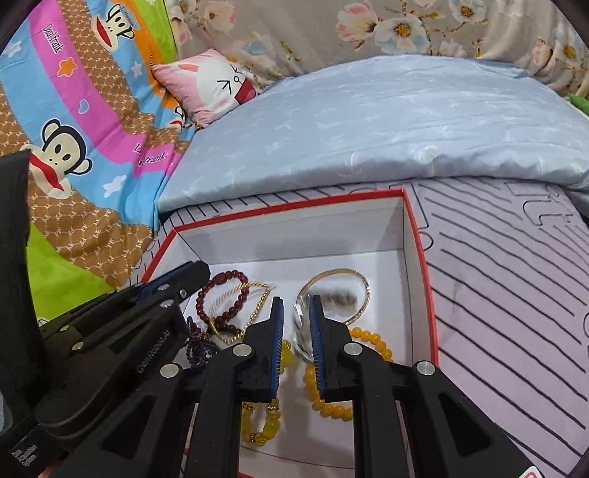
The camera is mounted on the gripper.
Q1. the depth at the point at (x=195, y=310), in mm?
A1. ~227 mm

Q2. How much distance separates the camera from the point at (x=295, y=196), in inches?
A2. ~12.2 in

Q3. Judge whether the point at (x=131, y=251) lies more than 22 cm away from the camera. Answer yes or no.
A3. Yes

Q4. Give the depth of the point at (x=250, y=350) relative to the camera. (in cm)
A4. ~7.3 cm

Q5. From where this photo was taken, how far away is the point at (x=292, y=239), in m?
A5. ~0.212 m

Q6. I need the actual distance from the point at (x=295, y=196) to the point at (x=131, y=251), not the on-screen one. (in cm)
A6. ~33.2 cm

